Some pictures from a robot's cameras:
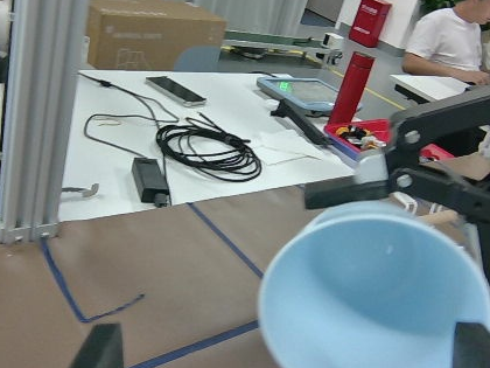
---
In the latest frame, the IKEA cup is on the right.
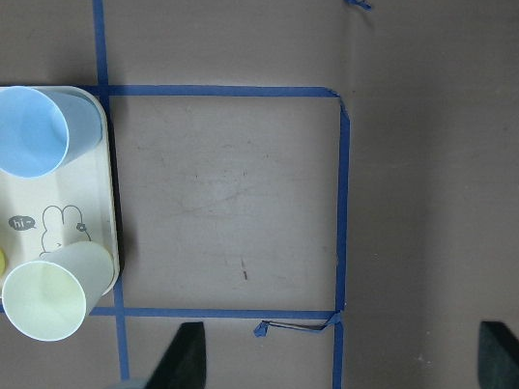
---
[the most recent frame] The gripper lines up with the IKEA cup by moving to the left.
